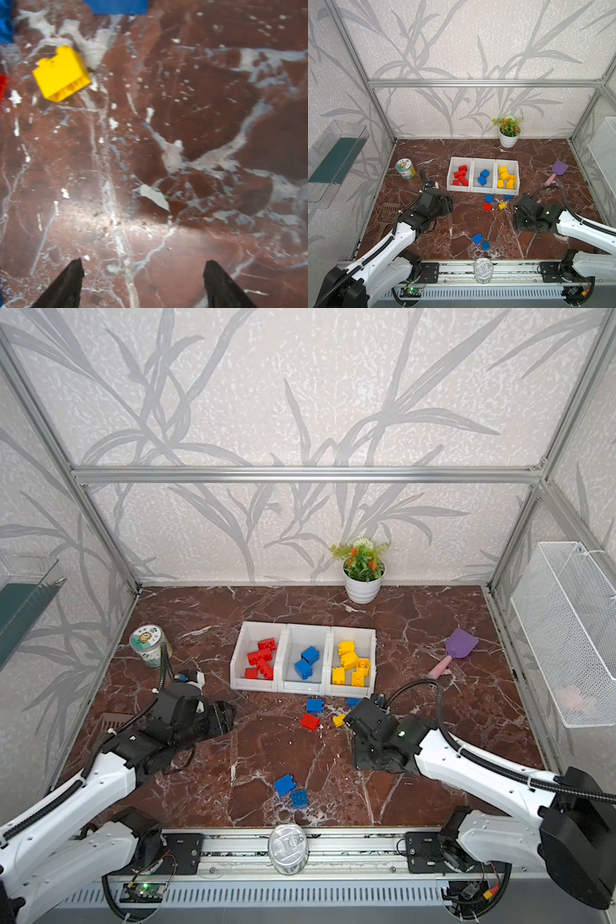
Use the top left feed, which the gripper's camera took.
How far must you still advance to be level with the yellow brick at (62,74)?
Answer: 0.075 meters
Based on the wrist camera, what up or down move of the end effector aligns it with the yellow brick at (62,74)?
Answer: up: 0.082 meters
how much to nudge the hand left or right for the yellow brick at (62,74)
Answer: left: 0.052 meters
